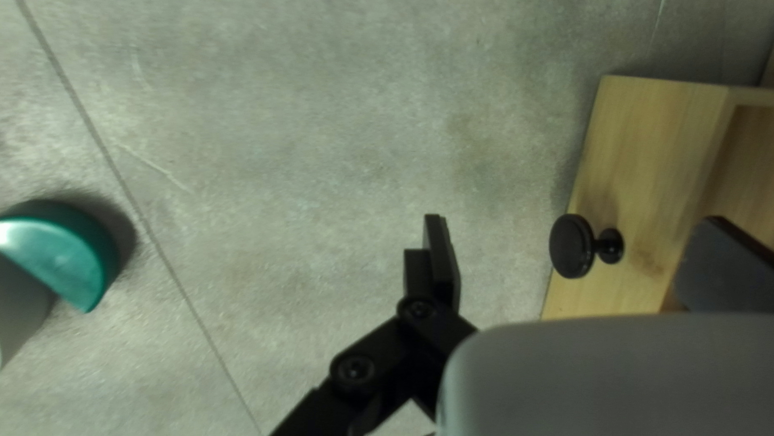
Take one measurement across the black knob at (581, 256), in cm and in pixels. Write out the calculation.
Actual size ≈ 2.4 cm
Edges: (573, 278), (592, 229)
Apparent size = √((592 - 573)² + (278 - 229)²) = 53 px
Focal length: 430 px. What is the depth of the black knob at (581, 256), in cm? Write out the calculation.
Distance from the camera = focal length · actual size / apparent size = 430 · 2.4 / 53 = 19.5 cm
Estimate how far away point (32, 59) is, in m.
0.166
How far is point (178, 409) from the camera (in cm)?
23.9
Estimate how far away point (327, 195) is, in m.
0.212
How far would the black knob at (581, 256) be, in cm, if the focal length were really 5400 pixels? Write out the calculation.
Distance from the camera = focal length · actual size / apparent size = 5400 · 2.4 / 53 = 244.5 cm
